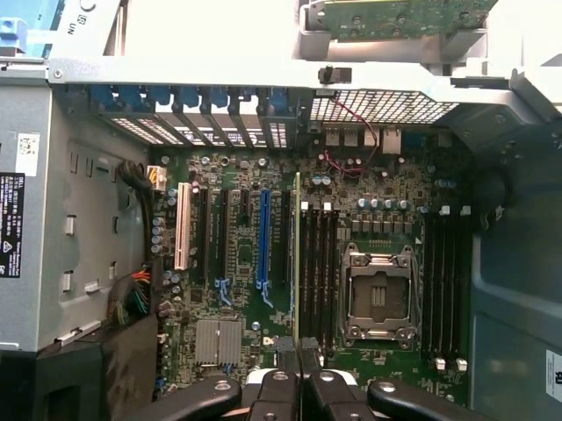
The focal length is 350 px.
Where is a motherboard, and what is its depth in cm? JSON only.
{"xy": [335, 245], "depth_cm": 34.6}
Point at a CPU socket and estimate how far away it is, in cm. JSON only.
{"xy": [378, 294], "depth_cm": 34.4}
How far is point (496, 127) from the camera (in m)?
0.250
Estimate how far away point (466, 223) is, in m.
0.344
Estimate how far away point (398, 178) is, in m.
0.350
